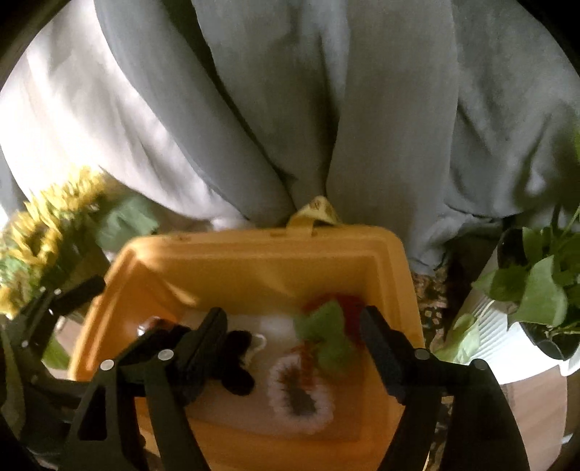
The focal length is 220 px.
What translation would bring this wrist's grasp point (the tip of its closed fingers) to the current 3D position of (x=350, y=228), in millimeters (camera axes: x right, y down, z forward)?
(46, -53, 50)

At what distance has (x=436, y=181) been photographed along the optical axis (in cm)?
15.3

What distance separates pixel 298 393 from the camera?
0.18m

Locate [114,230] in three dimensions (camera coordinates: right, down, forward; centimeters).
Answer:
(-21.8, -2.2, 20.7)

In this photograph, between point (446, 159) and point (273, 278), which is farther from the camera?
point (273, 278)

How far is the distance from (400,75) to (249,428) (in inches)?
12.91

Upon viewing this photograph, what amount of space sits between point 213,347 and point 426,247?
283 millimetres

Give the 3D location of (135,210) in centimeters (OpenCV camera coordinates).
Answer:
(-19.7, -4.8, 22.6)

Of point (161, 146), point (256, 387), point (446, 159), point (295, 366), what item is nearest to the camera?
point (446, 159)

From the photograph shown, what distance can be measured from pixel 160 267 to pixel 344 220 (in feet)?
0.69

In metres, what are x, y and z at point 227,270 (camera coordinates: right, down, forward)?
(-0.065, 0.021, 0.212)

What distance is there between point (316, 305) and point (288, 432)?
0.15 meters

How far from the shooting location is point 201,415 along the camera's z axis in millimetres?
194

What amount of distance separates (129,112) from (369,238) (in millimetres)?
330

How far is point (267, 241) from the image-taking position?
0.19 meters

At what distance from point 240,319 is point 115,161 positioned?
0.880 ft

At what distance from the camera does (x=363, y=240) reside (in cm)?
17.4

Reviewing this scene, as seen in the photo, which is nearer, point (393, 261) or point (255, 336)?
point (393, 261)

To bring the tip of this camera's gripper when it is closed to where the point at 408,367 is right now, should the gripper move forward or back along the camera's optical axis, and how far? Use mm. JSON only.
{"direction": "back", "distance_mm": 64}

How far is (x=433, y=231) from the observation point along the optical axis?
0.832 feet

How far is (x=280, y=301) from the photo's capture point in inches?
9.55

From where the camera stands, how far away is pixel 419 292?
26.3 centimetres

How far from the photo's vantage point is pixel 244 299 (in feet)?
0.81

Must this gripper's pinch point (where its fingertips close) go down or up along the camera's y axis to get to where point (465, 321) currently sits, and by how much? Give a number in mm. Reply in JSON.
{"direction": "down", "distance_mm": 20}

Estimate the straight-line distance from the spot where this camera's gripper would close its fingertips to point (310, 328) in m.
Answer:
0.07

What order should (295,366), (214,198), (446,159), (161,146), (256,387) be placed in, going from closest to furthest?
(446,159), (295,366), (256,387), (161,146), (214,198)

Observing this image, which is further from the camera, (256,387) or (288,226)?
(256,387)
